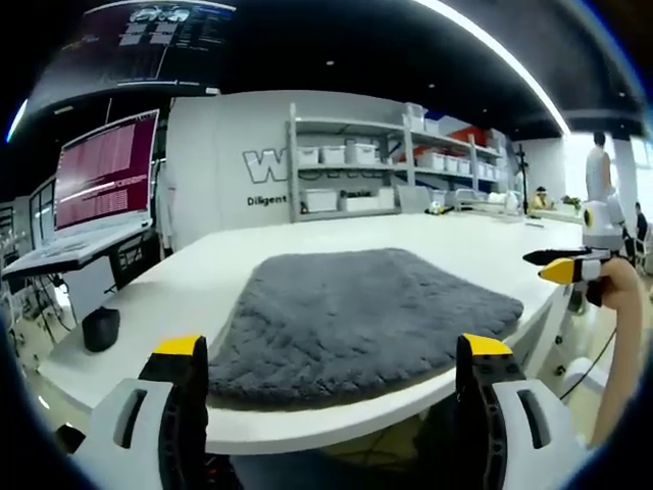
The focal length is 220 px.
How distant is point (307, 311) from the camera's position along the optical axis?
0.223 meters

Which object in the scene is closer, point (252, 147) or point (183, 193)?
point (183, 193)

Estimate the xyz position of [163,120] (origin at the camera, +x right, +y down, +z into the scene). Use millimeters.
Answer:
(-2647, -1954, 2231)

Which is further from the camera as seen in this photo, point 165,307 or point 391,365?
point 165,307

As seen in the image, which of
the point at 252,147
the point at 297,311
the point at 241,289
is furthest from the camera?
the point at 252,147

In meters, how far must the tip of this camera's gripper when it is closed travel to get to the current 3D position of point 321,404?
0.059

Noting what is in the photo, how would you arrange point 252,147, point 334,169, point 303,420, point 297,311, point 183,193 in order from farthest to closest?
point 334,169
point 252,147
point 183,193
point 297,311
point 303,420

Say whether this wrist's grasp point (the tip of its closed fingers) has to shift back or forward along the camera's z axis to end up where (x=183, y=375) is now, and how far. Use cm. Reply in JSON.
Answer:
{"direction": "back", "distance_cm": 6.7}

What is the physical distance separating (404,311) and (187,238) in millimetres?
2859

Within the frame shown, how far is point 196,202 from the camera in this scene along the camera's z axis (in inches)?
90.89

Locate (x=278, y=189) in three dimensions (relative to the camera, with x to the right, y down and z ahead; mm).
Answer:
(-710, -740, 2797)

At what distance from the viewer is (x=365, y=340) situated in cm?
17.2

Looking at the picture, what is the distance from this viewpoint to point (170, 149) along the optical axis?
2.034m

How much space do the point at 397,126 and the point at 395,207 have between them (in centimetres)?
112.9

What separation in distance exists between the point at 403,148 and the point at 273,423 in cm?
377.4

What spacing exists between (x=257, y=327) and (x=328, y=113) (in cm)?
329.4

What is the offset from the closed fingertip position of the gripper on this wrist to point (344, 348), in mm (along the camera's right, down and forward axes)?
(14, 34, 36)

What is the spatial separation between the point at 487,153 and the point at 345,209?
3272mm

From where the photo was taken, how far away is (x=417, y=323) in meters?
0.190

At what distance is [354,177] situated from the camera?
10.100ft

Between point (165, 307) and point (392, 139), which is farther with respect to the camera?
point (392, 139)

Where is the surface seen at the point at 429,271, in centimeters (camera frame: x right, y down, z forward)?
(16.0, 4.4, 32.6)

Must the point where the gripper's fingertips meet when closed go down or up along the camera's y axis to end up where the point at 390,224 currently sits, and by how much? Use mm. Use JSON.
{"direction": "up", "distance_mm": 144}

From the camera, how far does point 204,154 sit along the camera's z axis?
2.233m

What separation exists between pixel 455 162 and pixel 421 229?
2940 mm

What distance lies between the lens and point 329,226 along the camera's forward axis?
3.251 feet

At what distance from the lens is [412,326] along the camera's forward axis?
18.7cm
